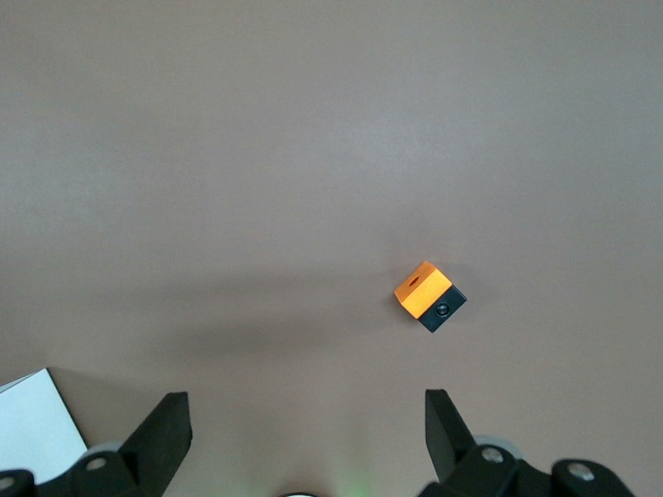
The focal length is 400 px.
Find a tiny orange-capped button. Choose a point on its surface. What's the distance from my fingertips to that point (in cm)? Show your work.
Where the fingertips would meet: at (307, 395), depth ≈ 16.4 cm
Tiny orange-capped button: at (427, 284), depth ≈ 56.2 cm
Forward = object depth - fingertip depth = 56.2 - 16.4 = 39.8 cm
Right of the fingertips ≈ 14.1 cm
Down from the fingertips ≈ -1.2 cm
Distance = √(forward² + right² + down²) = √(39.8² + 14.1² + (-1.2)²) = 42.2 cm
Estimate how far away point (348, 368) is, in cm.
66.1
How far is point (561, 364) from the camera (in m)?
0.658
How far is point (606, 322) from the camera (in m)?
0.648
